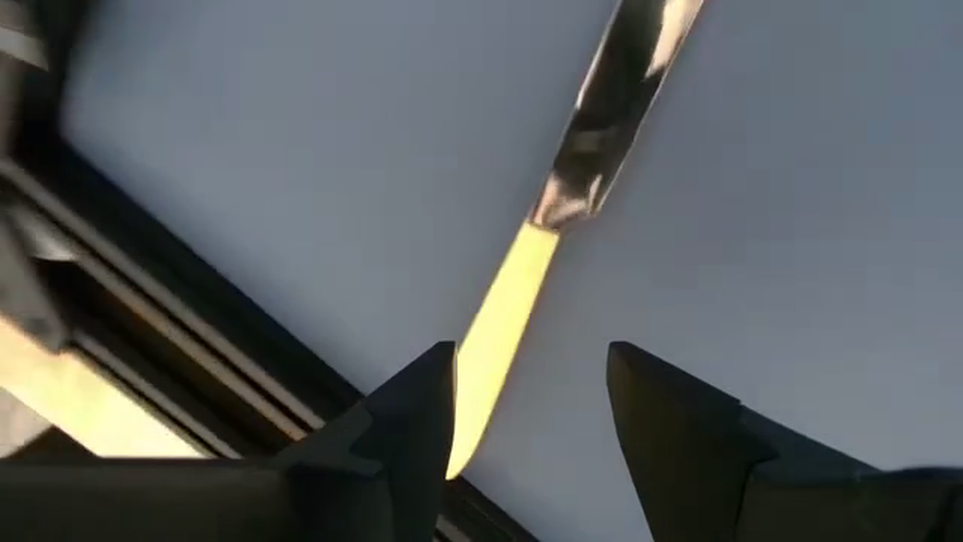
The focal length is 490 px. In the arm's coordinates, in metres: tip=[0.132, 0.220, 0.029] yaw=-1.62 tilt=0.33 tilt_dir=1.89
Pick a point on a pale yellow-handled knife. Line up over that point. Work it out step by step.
Pale yellow-handled knife: at (512, 303)
Going straight down, the gripper lands at: (555, 299)
Gap right in the image ≈ -0.012 m
Gap up in the image ≈ -0.002 m
Image right, in the arm's axes = (cos(yaw), sin(yaw)) = (cos(-1.62), sin(-1.62)) = (-0.049, -0.999)
Image up, in the arm's axes = (-sin(yaw), cos(yaw)) = (0.999, -0.049)
Move = gap right × image right + gap up × image up = -0.012 × (-0.049, -0.999) + (-0.002) × (0.999, -0.049) = (-0.001, 0.012) m
Goal = tip + move = (0.132, 0.220) + (-0.001, 0.012) = (0.131, 0.232) m
Distance to move = √((-0.001)² + 0.012²) = 0.012 m
Lined up before the move (within 0.02 m)? 0.012 < 0.02, so yes
